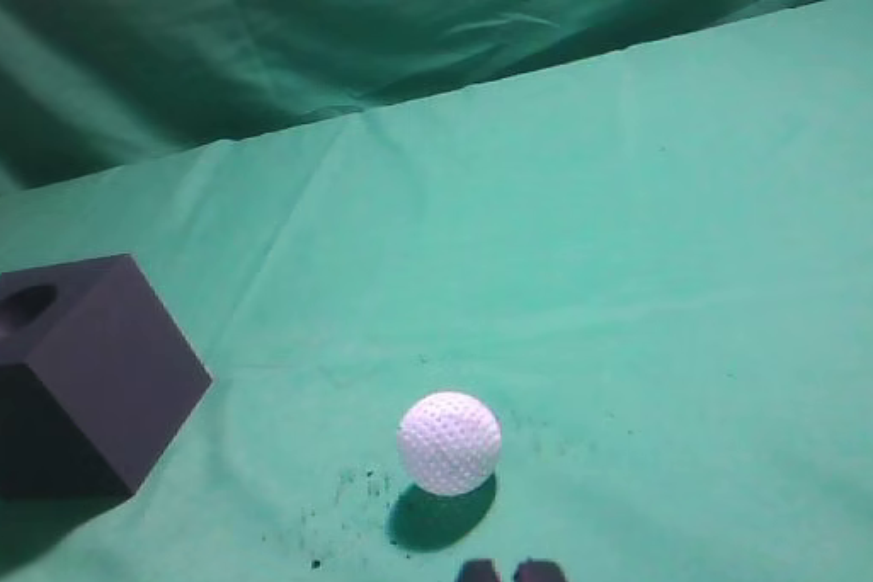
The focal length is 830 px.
**If the ball seen at [450, 434] were knocked directly away from the cube seen at [84, 378], would it slide toward the right or left edge of the picture?
a: left
b: right**
b

**If I poke the left side of the cube seen at [84, 378], as seen in the image, does it move closer to the ball seen at [450, 434]?
a: no
b: yes**
b

